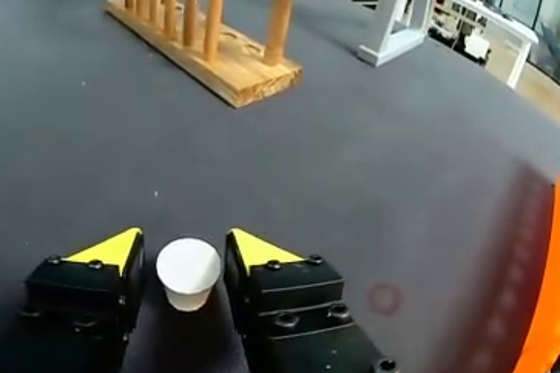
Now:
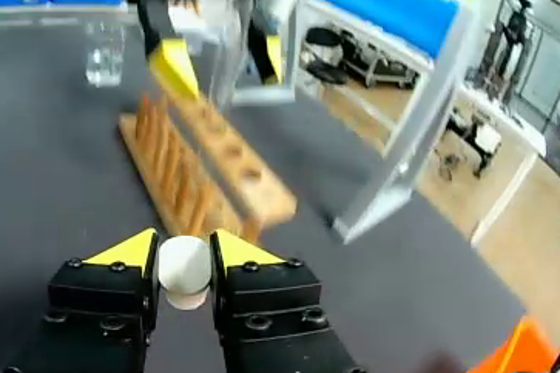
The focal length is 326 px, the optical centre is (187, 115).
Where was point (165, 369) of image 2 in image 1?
[220, 204]
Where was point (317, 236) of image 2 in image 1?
[345, 64]
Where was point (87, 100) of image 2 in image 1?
[69, 4]
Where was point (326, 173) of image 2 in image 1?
[333, 23]
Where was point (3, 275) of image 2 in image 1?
out of view
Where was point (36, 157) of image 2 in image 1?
[22, 46]
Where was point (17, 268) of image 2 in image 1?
[6, 133]
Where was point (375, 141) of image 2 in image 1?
hidden
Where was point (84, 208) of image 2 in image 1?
[81, 68]
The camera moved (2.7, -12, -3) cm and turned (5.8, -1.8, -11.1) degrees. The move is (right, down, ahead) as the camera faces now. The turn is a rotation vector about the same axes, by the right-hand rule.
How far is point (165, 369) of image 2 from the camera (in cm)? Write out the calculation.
In image 1: (220, 204)
Lens distortion: too large to triangulate
Estimated depth ≈ 18.2 cm
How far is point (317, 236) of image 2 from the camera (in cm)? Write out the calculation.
In image 1: (345, 64)
Lens distortion: too large to triangulate
Estimated depth ≈ 31.4 cm
